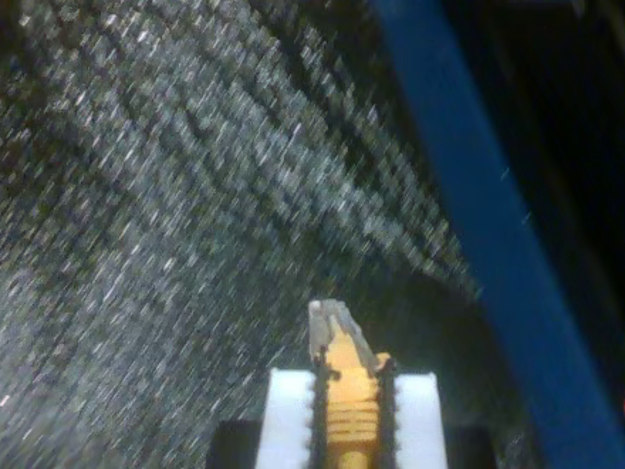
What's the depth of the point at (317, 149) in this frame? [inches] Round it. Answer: 19 inches
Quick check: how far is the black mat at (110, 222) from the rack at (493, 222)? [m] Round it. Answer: 0.24 meters
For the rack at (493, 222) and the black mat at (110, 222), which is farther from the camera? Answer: the rack
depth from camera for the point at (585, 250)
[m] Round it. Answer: 0.52 meters
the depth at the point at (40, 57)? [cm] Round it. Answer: 46 centimeters
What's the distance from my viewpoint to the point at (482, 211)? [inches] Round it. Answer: 21 inches
